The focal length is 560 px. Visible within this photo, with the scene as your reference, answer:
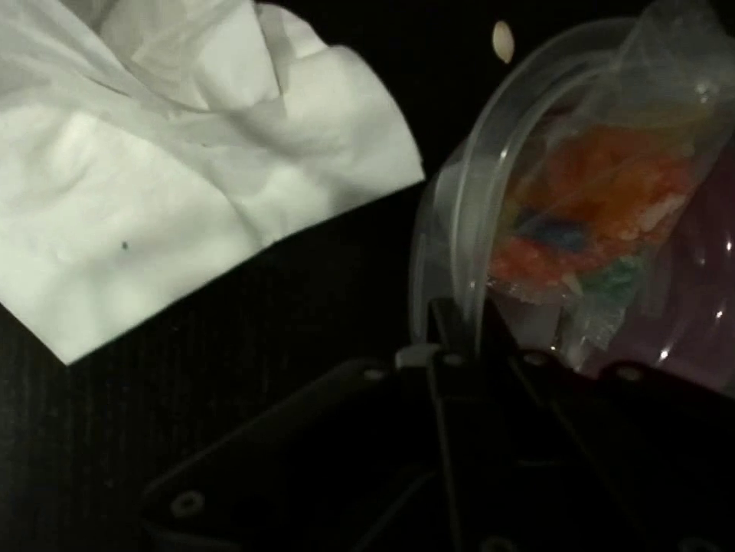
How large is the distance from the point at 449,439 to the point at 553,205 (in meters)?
0.121

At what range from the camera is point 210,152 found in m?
0.211

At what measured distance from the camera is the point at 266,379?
0.794 ft

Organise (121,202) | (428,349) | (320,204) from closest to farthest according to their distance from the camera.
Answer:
(428,349), (121,202), (320,204)

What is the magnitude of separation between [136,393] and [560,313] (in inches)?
6.55

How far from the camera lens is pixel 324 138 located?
0.207 meters

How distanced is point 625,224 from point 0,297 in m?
0.216

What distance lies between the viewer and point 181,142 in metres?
0.207

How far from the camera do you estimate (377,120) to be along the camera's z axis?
20.7cm

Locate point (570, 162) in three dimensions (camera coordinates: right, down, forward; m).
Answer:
(0.065, -0.036, 0.180)

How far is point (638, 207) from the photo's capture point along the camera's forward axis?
18.7cm

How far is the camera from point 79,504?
21.5 cm

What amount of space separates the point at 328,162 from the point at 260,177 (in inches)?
1.11

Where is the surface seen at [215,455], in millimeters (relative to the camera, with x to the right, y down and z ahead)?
(-26, 30, 95)

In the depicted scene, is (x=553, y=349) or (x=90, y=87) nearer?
(x=90, y=87)

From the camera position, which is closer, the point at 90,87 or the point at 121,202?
the point at 90,87

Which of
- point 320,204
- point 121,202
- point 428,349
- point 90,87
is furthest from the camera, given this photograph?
point 320,204

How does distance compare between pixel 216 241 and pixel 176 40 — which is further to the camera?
pixel 216 241

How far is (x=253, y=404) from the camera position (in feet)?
0.789

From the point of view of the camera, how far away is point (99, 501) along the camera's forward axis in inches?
8.59

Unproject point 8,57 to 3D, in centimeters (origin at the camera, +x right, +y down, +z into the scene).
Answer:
(-11.3, -6.8, 17.4)

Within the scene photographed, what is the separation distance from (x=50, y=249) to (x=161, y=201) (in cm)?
4.2

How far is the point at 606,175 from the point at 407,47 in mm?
115
